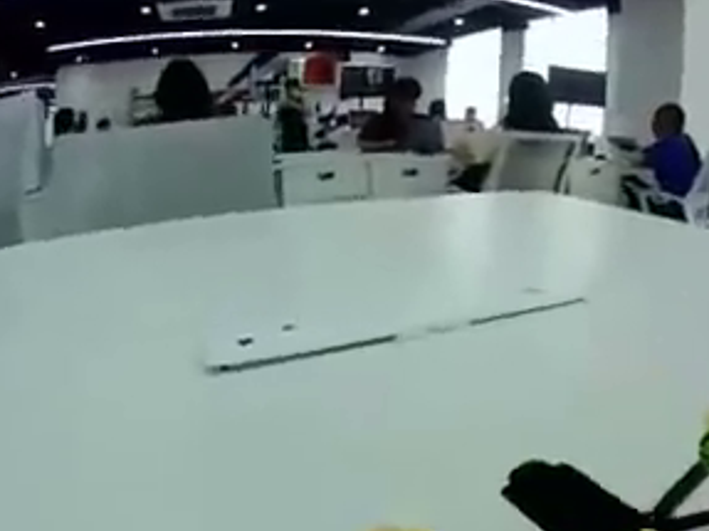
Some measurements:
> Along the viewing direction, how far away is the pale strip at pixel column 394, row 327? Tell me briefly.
36.3cm or so.
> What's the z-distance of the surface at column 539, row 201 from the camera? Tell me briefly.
Approximately 95.7cm.
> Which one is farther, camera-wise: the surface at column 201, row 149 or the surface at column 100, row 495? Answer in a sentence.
It would be the surface at column 201, row 149.
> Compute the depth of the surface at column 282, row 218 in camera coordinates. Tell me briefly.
About 83.4cm from the camera.
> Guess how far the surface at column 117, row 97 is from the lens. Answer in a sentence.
I'd estimate 653.7cm.
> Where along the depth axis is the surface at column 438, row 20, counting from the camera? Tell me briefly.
Around 622.7cm.
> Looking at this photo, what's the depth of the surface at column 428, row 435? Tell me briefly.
About 23.3cm.
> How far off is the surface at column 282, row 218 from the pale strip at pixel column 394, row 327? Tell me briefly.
~50.6cm
